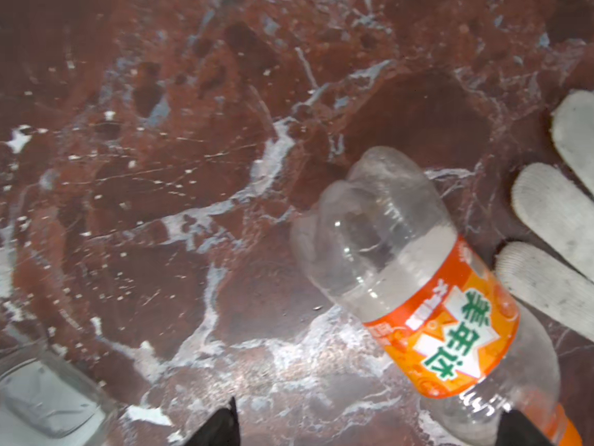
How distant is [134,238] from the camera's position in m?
0.211

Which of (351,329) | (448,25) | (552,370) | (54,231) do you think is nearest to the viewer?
(552,370)

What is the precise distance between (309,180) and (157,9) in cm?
10.6

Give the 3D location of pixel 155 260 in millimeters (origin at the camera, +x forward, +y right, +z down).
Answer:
(210, -75, 20)

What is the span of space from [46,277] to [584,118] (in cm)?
29.3

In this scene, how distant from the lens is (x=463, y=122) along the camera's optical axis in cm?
16.2

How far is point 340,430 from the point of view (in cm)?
20.3

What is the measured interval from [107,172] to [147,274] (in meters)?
0.054

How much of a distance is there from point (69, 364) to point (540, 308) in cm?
26.8

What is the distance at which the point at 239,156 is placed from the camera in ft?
0.624

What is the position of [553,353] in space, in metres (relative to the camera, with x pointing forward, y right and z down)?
(0.129, 0.108, 0.052)

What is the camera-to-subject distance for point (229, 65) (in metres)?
0.184

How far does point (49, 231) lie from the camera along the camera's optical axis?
0.220 meters

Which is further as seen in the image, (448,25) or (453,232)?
(448,25)

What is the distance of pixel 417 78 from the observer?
16.4cm

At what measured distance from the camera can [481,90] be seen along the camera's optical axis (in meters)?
0.158

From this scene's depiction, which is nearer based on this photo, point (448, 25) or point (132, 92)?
point (448, 25)

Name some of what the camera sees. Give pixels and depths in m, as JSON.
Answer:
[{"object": "orange-labelled bottle", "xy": [438, 327], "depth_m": 0.122}]
